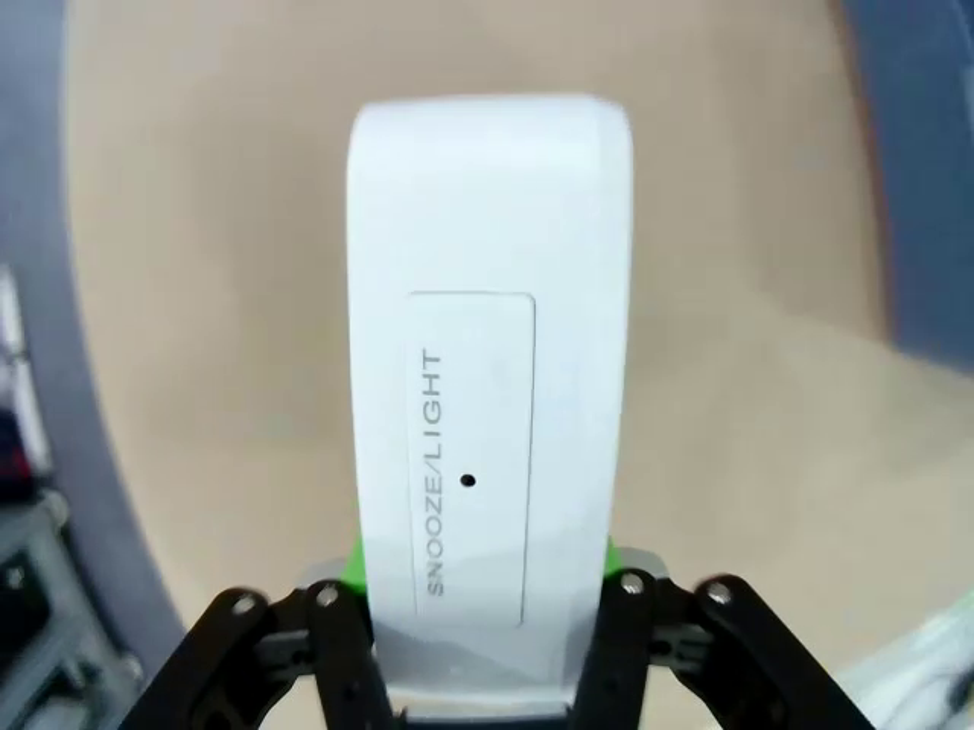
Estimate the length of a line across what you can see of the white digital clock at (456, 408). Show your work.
True span ≈ 4.6 cm
Edge pixels: (353, 408), (620, 408)
Apparent span = 620 − 353 = 267 px
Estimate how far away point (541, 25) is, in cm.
21.3
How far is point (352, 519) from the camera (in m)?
0.252
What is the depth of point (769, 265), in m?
0.248
